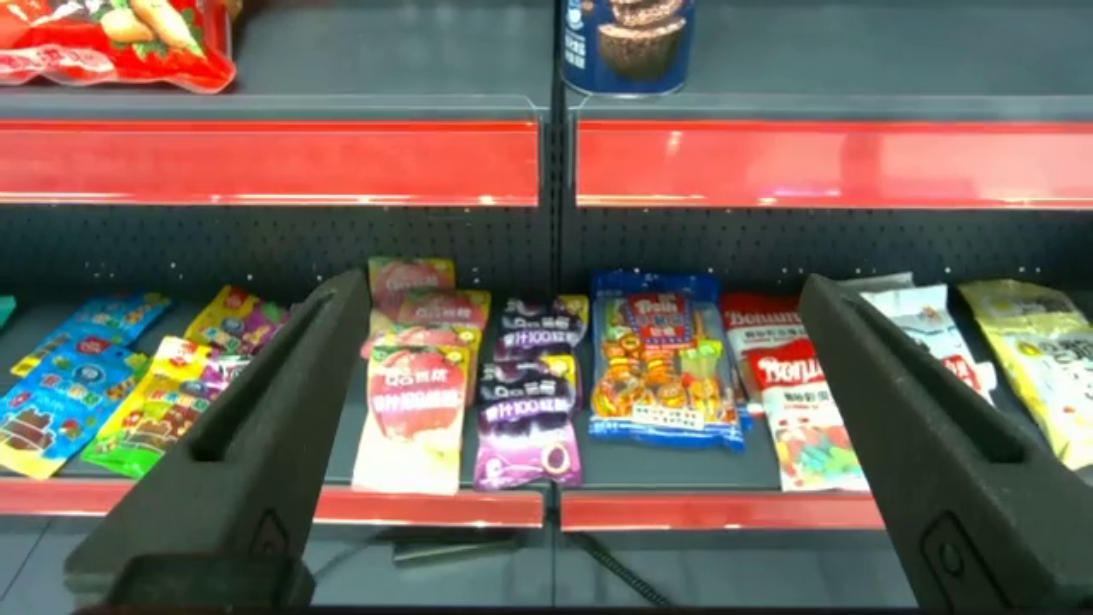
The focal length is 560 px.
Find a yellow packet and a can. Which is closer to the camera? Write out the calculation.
Yellow packet: at (1037, 330), depth ≈ 65.6 cm
Can: at (624, 35), depth ≈ 24.4 cm
Comparison: 24.4 < 65.6
Closer to the camera: can
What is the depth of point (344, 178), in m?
0.271
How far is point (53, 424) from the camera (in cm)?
61.3
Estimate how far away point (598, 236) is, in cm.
67.2
